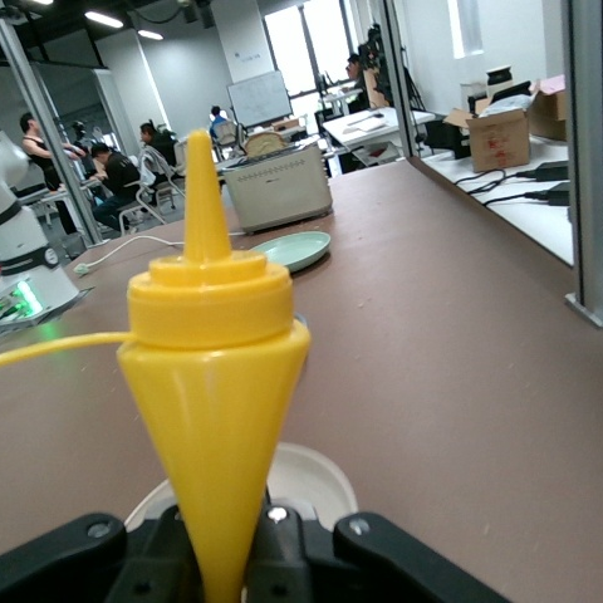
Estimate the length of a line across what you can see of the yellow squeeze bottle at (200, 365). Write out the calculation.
Actual span ≈ 4.0 cm
Opposite edges: (125, 345), (291, 390)
Span in pixels = √((291 - 125)² + (390 - 345)²) = 172 px
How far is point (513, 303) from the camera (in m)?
0.598
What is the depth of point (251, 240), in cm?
122.9
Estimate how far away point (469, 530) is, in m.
0.336
